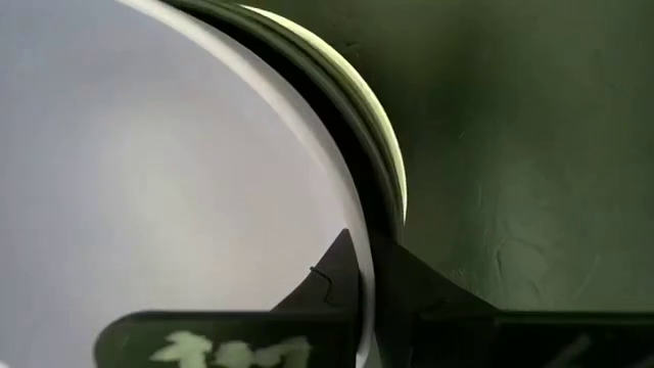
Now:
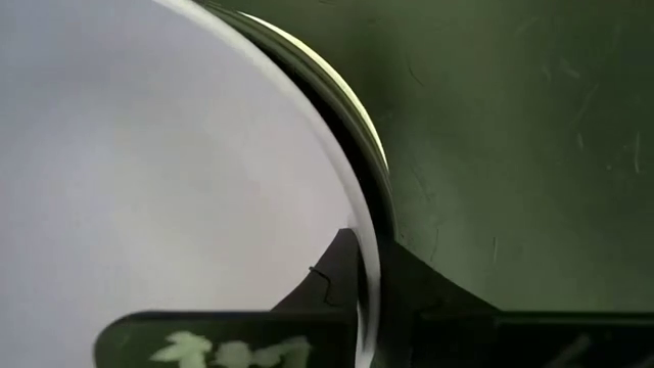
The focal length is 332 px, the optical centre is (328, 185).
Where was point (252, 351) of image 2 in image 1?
on the gripper
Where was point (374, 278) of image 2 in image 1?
on the gripper
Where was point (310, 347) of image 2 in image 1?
on the gripper
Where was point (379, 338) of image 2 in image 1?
on the gripper
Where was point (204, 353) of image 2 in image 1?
on the gripper
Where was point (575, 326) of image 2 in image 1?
on the gripper
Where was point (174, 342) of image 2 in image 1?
on the gripper
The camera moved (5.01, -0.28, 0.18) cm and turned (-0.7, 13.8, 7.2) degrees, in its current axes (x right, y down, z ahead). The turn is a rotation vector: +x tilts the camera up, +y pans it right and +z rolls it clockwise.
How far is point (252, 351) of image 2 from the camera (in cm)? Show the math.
Same point in image 1: it moves with the camera, so can't triangulate
Depth by eye ~ 3.6 cm
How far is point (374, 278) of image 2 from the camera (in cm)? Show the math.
Same point in image 1: it moves with the camera, so can't triangulate
Depth by eye ~ 8.5 cm
